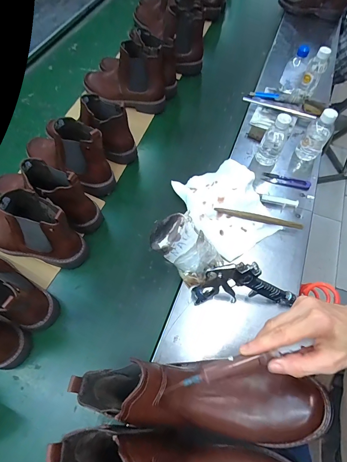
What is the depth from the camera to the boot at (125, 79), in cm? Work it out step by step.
Opposite edges: (84, 77), (163, 77)
True span across the view ~ 23.6 cm
Span in the image = 163 - 84 = 79 px
Focal length ~ 270 px
Distance = focal length * true span / span in the image = 270 * 23.6 / 79 = 80.7 cm
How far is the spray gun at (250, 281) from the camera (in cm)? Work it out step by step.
Opposite edges: (191, 293), (295, 295)
True span across the view ~ 19.4 cm
Span in the image = sqrt((295 - 191)**2 + (295 - 293)**2) = 104 px
Distance = focal length * true span / span in the image = 270 * 19.4 / 104 = 50.4 cm
